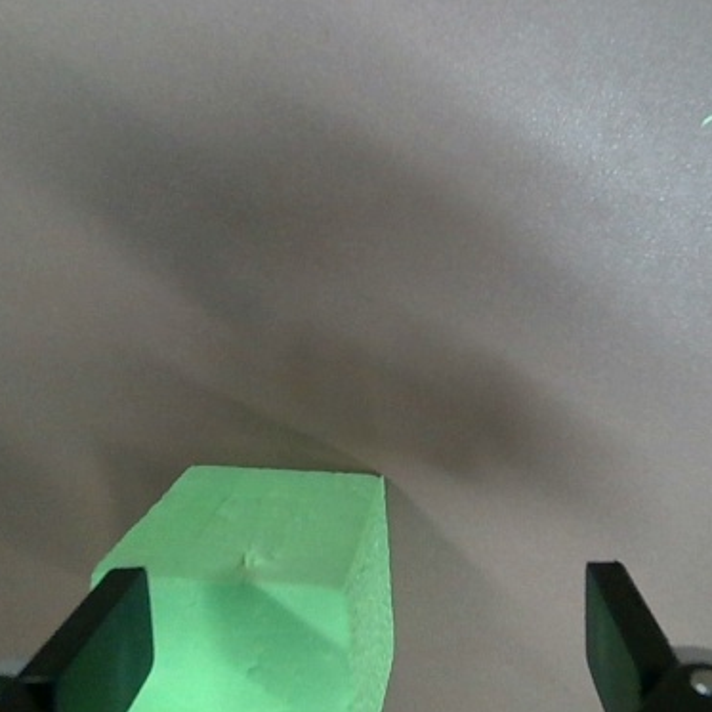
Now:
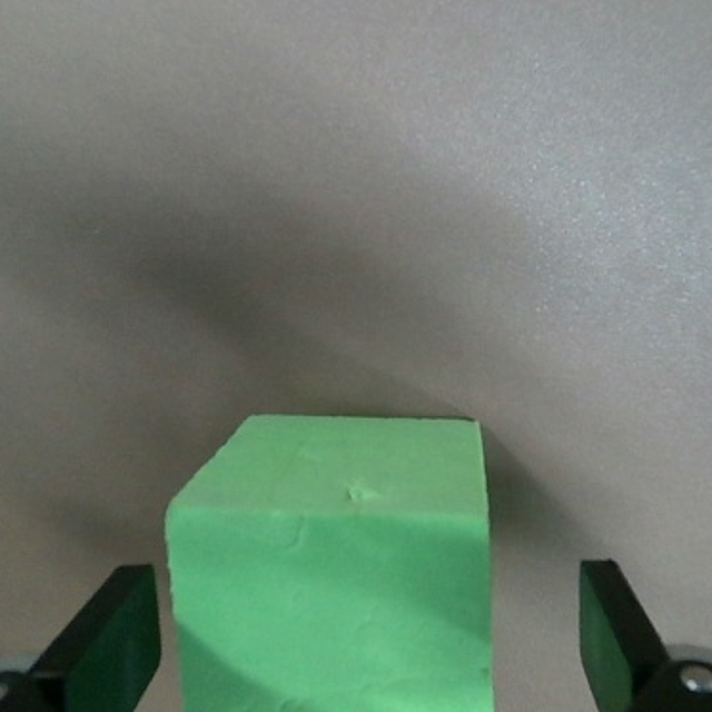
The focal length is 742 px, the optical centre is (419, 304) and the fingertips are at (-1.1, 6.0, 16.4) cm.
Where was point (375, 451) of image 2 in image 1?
[281, 510]
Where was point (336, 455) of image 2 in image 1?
[248, 514]
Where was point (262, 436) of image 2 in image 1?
[193, 491]
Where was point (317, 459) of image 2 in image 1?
[231, 518]
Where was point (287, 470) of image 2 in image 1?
[201, 531]
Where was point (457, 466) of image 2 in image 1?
[344, 530]
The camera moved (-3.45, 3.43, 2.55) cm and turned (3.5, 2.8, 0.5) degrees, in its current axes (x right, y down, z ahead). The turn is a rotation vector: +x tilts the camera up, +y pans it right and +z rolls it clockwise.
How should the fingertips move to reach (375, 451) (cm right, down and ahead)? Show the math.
Same point in image 1: (281, 510)
Lens distortion: small
Without the rotation = (281, 510) rotated by (-3.5, -2.8, -0.5) degrees = (242, 564)
Shift in x = 242 - 375 = -133 px
Pixels from centre = 242 - 419 = -177 px
Depth = (focal length * move right - pixels from centre * move ahead) / shift = (742 * (-3.45) - (-177) * 2.55) / (-133) = (-2559.9 - (-451.35)) / (-133) = -2108.55 / (-133) = 15.9 cm
Right of the camera = (x - centre x) * depth / focal length = (375 - 419) * 15.9 / 742 = -0.9 cm
Down from the camera = (y - centre y) * depth / focal length = (451 - 304) * 15.9 / 742 = 3.2 cm
From the fingertips = (right, down, depth) - fingertips = (-0.9, 3.2, 15.9) - (-1.1, 6.0, 16.4) = (0.2, -2.8, -0.5) cm
Between the fingers? no
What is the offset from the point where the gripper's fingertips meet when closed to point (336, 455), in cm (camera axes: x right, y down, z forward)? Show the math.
Same point in image 1: (248, 514)
Lens distortion: small
Without the rotation = (248, 514) rotated by (-3.5, -2.8, -0.5) degrees = (208, 569)
Shift in x = 208 - 336 = -128 px
Pixels from centre = 208 - 419 = -211 px
Depth = (focal length * move right - pixels from centre * move ahead) / shift = (742 * (-3.45) - (-211) * 2.55) / (-128) = (-2559.9 - (-538.05)) / (-128) = -2021.85 / (-128) = 15.8 cm
Right of the camera = (x - centre x) * depth / focal length = (336 - 419) * 15.8 / 742 = -1.8 cm
Down from the camera = (y - centre y) * depth / focal length = (455 - 304) * 15.8 / 742 = 3.2 cm
From the fingertips = (right, down, depth) - fingertips = (-1.8, 3.2, 15.8) - (-1.1, 6.0, 16.4) = (-0.7, -2.8, -0.6) cm
Between the fingers? no
